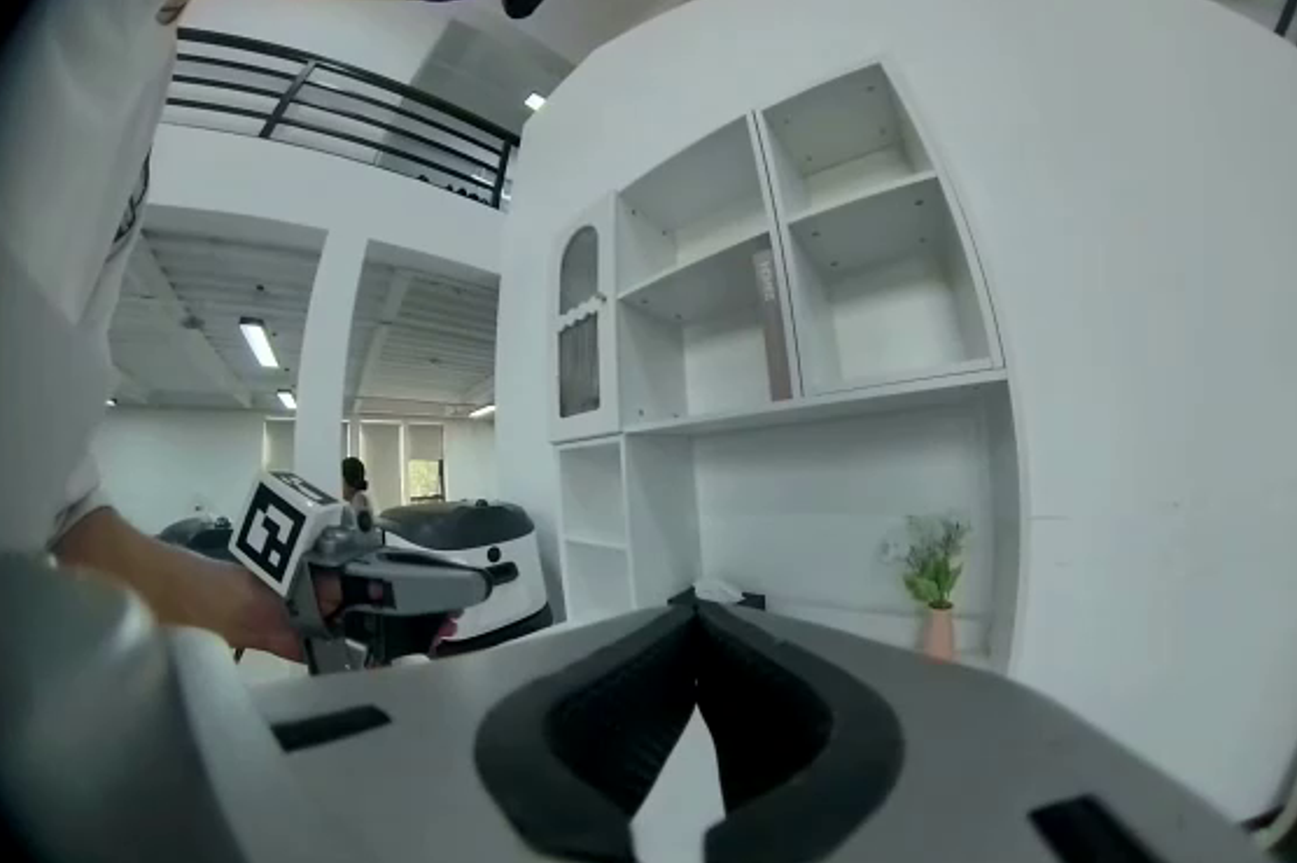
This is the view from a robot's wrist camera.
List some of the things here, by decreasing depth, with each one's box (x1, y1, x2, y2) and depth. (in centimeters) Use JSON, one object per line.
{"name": "book", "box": [753, 247, 793, 401], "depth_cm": 56.3}
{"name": "white shelf cabinet", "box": [560, 65, 1022, 669], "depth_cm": 52.9}
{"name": "green plant", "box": [882, 515, 970, 609], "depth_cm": 51.2}
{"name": "pink vase", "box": [921, 609, 956, 662], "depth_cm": 48.8}

